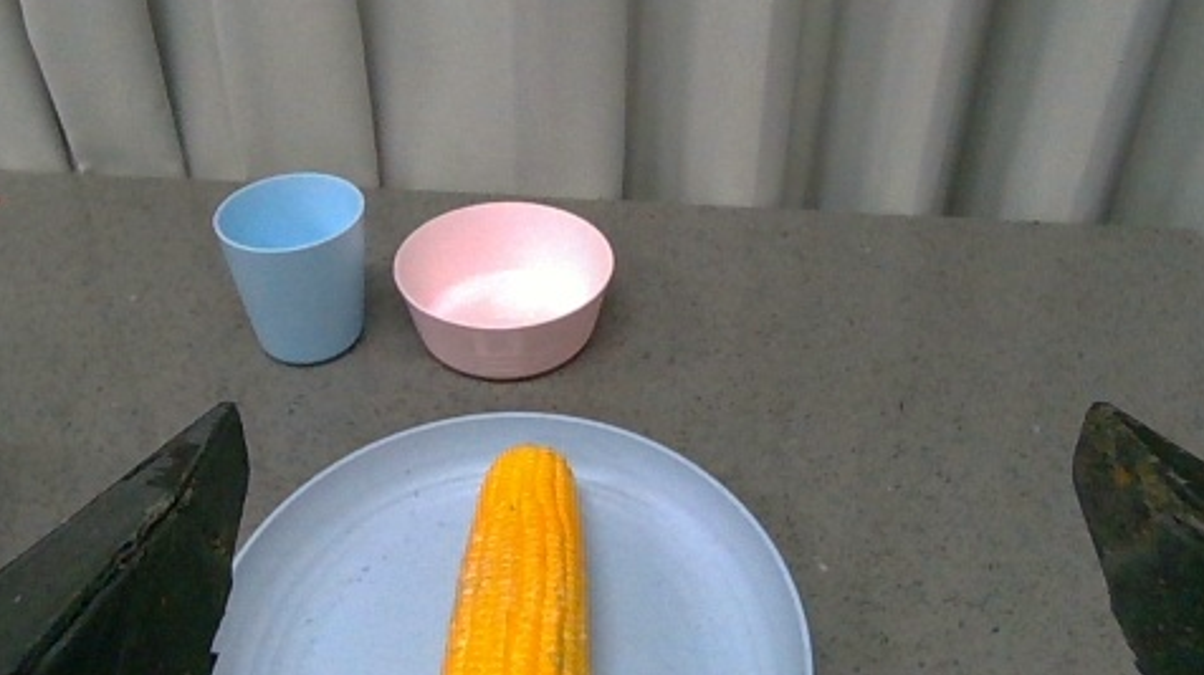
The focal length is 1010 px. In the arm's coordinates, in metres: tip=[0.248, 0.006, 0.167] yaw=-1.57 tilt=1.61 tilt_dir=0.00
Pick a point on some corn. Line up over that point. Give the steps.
Corn: at (514, 628)
Spot straight below the gripper: below the image
Error right in the image ≈ -0.029 m
Error up in the image ≈ 0.161 m
Image right, in the arm's axes = (cos(yaw), sin(yaw)) = (cos(-1.57), sin(-1.57)) = (0.001, -1.000)
Image up, in the arm's axes = (-sin(yaw), cos(yaw)) = (1.000, 0.001)
Move = error right × image right + error up × image up = -0.029 × (0.001, -1.000) + 0.161 × (1.000, 0.001) = (0.161, 0.029) m
New position = tip + move = (0.248, 0.006) + (0.161, 0.029) = (0.409, 0.035) m
Distance to move = √(0.161² + 0.029²) = 0.164 m
Lined up already (within 0.02 m)? 0.164 ≥ 0.02, so no
